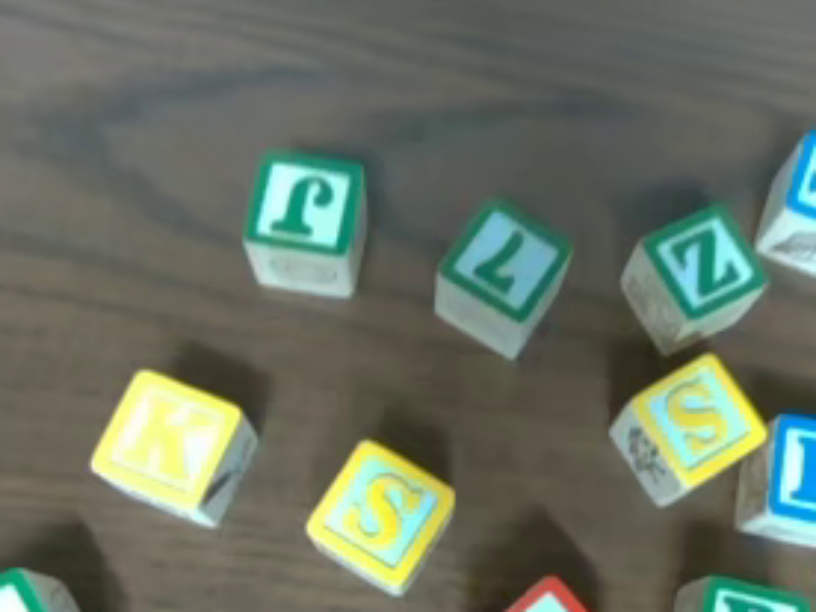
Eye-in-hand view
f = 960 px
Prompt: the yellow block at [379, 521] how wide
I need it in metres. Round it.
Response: 0.03 m

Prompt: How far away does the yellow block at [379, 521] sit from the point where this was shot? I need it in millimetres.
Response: 254 mm

